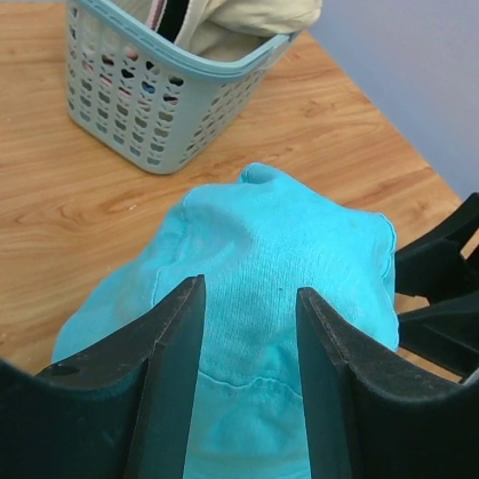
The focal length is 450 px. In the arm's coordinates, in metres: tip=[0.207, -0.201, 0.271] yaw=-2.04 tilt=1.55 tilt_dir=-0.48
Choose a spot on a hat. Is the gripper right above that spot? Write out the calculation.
Hat: at (263, 238)
Going straight down, the gripper lands at: (214, 338)
Gap right in the image ≈ 0.013 m
Gap up in the image ≈ 0.041 m
Image right, in the arm's axes = (cos(yaw), sin(yaw)) = (cos(-2.04), sin(-2.04)) = (-0.452, -0.892)
Image up, in the arm's axes = (-sin(yaw), cos(yaw)) = (0.892, -0.452)
Move = gap right · image right + gap up · image up = 0.013 · (-0.452, -0.892) + 0.041 · (0.892, -0.452) = (0.031, -0.030) m
Target = tip + move = (0.207, -0.201) + (0.031, -0.030) = (0.238, -0.231) m
Distance to move = √(0.031² + (-0.030)²) = 0.043 m
Lined up (within 0.02 m)? 0.043 ≥ 0.02, so no
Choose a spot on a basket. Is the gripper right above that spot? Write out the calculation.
Basket: at (154, 101)
Going straight down, the gripper lands at: (214, 338)
Gap right in the image ≈ -0.045 m
Gap up in the image ≈ 0.277 m
Image right, in the arm's axes = (cos(yaw), sin(yaw)) = (cos(-2.04), sin(-2.04)) = (-0.452, -0.892)
Image up, in the arm's axes = (-sin(yaw), cos(yaw)) = (0.892, -0.452)
Move = gap right · image right + gap up · image up = -0.045 · (-0.452, -0.892) + 0.277 · (0.892, -0.452) = (0.267, -0.085) m
Target = tip + move = (0.207, -0.201) + (0.267, -0.085) = (0.474, -0.286) m
Distance to move = √(0.267² + (-0.085)²) = 0.280 m
Lined up (within 0.02 m)? 0.280 ≥ 0.02, so no
